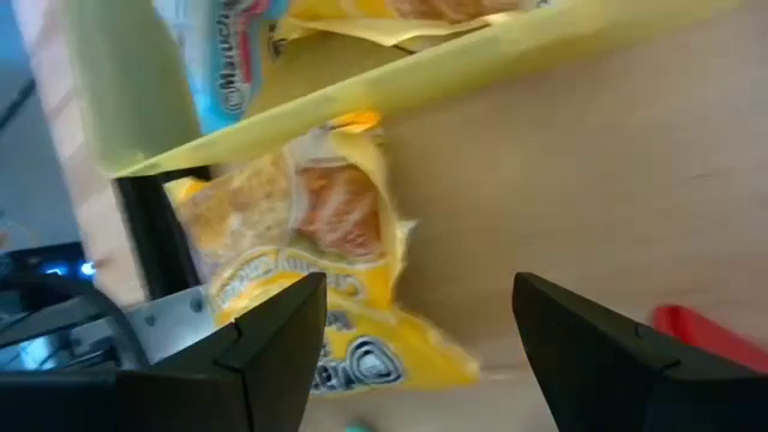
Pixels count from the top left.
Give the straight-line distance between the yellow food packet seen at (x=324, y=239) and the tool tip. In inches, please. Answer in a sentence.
The distance from the fingertips to the yellow food packet seen at (x=324, y=239) is 1.7 in.
